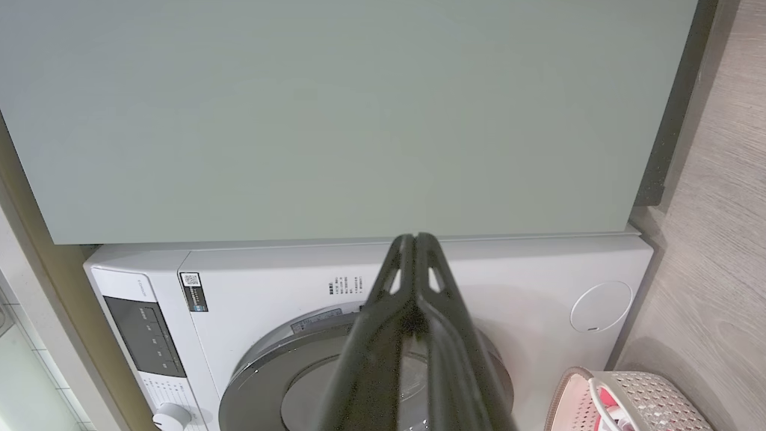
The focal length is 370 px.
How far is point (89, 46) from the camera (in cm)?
37.2
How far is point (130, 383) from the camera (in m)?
0.59
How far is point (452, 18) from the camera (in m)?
0.41
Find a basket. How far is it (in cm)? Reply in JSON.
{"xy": [673, 430], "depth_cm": 49.2}
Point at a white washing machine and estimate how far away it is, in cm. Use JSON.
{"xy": [232, 314], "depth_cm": 53.1}
